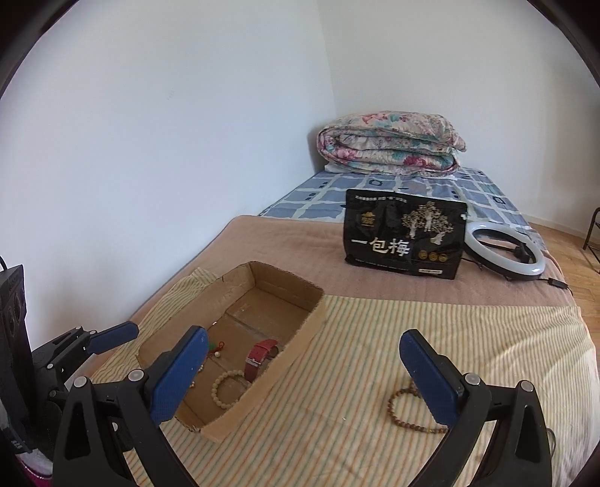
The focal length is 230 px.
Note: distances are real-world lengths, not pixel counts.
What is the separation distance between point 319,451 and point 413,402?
12.5 cm

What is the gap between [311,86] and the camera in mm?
1006

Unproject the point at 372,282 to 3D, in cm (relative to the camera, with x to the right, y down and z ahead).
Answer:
(13.2, 4.0, 41.5)

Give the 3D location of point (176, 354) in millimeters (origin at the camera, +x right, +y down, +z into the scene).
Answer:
(-52, 39, 80)

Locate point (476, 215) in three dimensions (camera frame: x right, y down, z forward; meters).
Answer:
(0.589, -0.154, 0.607)

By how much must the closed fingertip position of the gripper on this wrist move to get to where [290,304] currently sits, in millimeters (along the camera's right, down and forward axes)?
(-21, 38, 257)

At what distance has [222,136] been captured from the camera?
0.593 m

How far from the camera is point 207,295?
357 millimetres

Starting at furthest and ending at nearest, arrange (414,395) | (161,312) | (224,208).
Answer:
(224,208)
(161,312)
(414,395)

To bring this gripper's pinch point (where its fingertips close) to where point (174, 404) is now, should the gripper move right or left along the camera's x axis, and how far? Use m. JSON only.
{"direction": "left", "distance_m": 0.050}

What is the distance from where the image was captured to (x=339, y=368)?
0.282m

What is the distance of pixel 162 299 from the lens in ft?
1.429

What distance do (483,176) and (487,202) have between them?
51.4cm

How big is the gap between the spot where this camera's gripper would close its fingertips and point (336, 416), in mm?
181

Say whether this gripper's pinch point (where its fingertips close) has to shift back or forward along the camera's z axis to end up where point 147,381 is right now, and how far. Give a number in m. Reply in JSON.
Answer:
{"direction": "back", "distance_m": 0.068}

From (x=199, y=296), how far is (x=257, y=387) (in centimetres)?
18.4

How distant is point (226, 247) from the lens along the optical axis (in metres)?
0.590

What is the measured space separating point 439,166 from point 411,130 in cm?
22.4

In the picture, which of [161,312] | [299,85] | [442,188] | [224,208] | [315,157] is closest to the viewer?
[161,312]

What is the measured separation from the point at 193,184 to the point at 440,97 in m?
1.507

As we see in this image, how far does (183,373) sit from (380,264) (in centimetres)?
41.0

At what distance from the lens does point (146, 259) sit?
0.454m

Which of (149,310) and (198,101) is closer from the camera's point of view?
(149,310)

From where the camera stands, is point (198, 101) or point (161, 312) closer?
point (161, 312)

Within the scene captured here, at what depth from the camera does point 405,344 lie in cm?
9.7

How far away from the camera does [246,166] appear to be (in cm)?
71.8

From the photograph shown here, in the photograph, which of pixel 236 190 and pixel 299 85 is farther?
pixel 299 85
